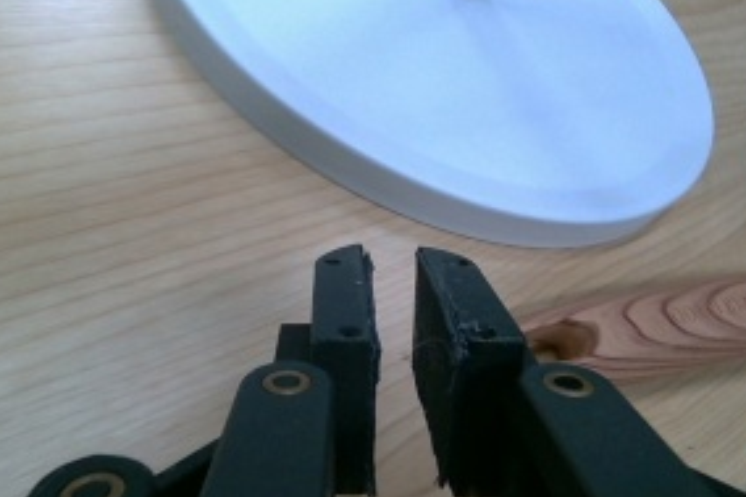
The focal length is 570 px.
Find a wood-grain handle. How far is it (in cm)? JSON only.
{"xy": [636, 335], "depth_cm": 13.6}
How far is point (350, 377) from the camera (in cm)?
7.5
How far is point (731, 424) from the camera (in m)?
0.149
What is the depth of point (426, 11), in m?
0.178
